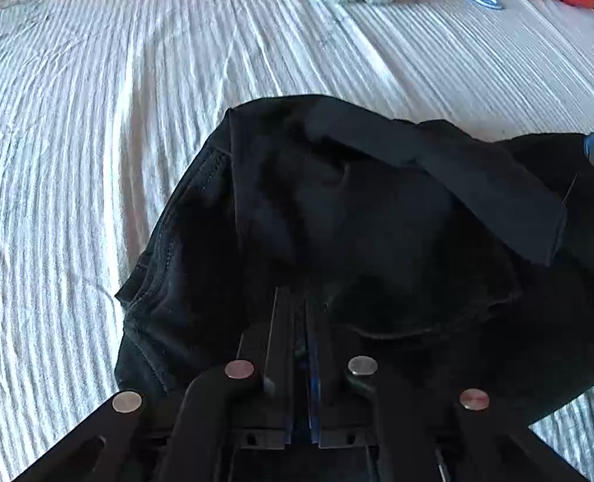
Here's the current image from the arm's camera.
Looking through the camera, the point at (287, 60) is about 26.6 centimeters away.
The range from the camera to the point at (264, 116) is 19.0 centimeters.
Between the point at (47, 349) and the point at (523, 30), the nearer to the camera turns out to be the point at (47, 349).
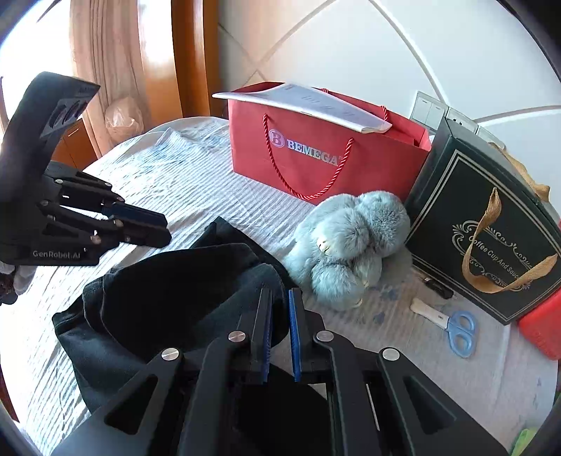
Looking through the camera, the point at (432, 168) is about 17.3 centimeters away.
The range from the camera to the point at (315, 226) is 23.7 centimeters.
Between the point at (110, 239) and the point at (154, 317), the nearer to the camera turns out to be the point at (110, 239).
